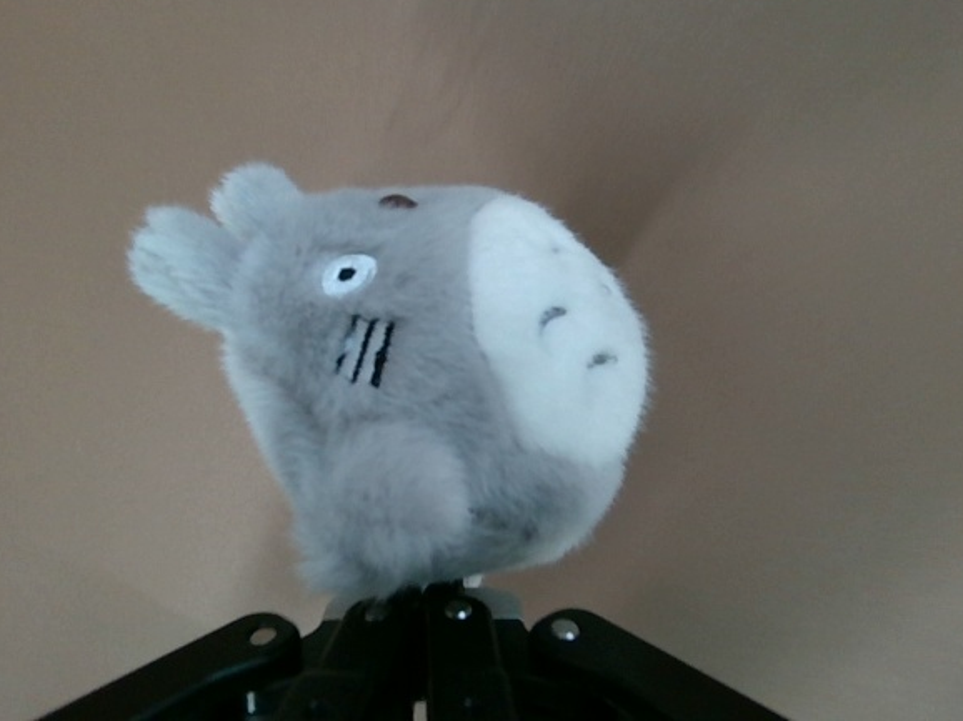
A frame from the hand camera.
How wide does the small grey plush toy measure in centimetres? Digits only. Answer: 7.7
